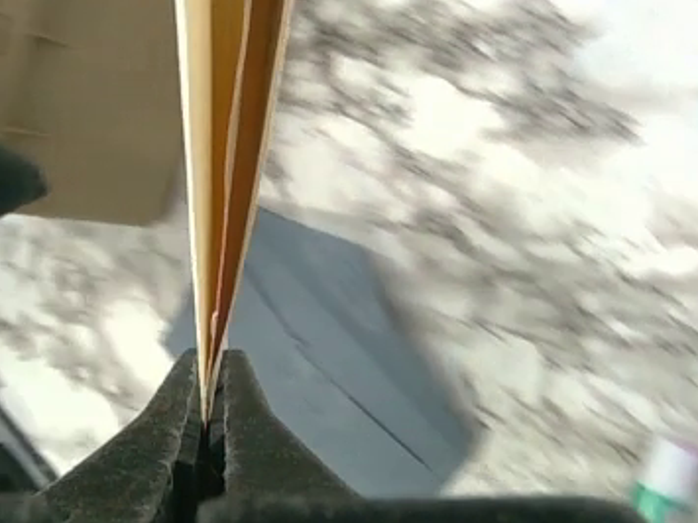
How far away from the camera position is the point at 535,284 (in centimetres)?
37.5

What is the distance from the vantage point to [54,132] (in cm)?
44.0

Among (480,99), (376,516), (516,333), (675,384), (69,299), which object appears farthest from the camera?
(69,299)

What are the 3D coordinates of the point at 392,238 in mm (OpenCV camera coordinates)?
(22, -12, 427)

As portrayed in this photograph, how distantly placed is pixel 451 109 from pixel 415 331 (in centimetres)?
11.7

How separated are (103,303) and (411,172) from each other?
0.945ft

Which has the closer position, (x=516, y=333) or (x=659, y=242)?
(x=659, y=242)

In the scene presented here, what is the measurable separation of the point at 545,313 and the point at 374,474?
127mm

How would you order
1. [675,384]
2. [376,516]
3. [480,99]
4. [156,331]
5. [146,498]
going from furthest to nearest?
[156,331] > [480,99] > [675,384] > [146,498] > [376,516]

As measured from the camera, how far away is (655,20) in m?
0.35

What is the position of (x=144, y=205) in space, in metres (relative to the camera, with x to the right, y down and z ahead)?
(-0.142, -0.039, 0.521)

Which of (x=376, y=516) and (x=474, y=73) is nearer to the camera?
(x=376, y=516)

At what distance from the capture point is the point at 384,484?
413 mm

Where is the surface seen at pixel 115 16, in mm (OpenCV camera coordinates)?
(-140, -147, 448)

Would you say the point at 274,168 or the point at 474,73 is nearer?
the point at 474,73

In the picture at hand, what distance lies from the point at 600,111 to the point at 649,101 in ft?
0.07

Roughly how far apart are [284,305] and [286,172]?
8.3 centimetres

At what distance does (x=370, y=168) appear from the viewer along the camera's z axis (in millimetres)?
440

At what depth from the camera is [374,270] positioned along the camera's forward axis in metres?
0.43

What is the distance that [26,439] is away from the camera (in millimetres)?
636

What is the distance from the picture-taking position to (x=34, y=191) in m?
0.27

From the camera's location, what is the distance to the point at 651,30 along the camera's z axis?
0.35m

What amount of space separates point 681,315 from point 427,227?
0.13 metres
